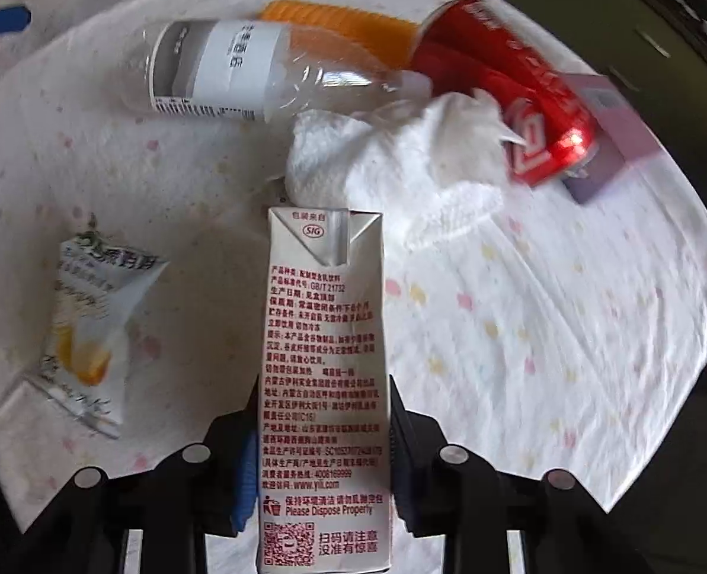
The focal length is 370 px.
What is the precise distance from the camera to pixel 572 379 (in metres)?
0.168

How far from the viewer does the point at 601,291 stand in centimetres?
18.9

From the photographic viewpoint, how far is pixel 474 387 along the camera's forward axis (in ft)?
0.524

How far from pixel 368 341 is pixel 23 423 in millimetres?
183

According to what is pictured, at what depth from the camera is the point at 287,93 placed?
0.516 feet

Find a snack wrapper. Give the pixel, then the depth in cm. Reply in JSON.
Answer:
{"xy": [89, 317], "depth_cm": 11.2}

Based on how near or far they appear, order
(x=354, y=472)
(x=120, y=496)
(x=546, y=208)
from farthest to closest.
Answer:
(x=546, y=208) > (x=354, y=472) > (x=120, y=496)

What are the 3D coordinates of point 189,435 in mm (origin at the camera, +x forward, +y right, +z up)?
(135, -69, -64)

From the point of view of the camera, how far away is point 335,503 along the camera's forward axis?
7.7 centimetres

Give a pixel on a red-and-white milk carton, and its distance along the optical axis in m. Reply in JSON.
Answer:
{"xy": [323, 359], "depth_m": 0.090}

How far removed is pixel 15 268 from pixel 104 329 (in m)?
0.111

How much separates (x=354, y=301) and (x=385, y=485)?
49 millimetres

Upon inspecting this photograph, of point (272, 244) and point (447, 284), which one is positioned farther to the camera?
point (447, 284)

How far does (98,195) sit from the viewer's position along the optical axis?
0.166m

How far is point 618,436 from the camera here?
161 millimetres

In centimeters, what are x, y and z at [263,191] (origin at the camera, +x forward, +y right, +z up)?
(17.8, -4.6, 4.9)

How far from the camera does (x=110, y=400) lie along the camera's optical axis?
5.03 inches

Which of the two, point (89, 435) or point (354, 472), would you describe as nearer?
point (354, 472)

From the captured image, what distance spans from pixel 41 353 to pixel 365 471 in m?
0.171
